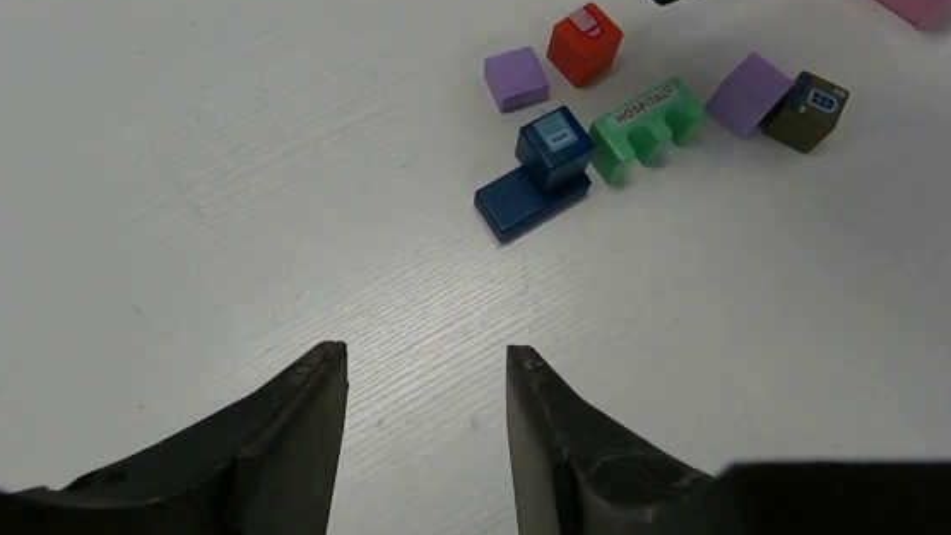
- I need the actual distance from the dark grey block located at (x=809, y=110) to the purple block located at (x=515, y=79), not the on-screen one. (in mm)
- approx 165 mm
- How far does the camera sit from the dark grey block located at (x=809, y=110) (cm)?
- Around 37.1 cm.
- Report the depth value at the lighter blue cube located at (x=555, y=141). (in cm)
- Its depth is about 34.6 cm.
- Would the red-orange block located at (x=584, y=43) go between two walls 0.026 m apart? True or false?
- false
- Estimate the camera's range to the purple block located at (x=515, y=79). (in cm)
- Close to 39.2 cm.
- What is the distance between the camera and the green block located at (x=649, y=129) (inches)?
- Estimated at 14.4 in.
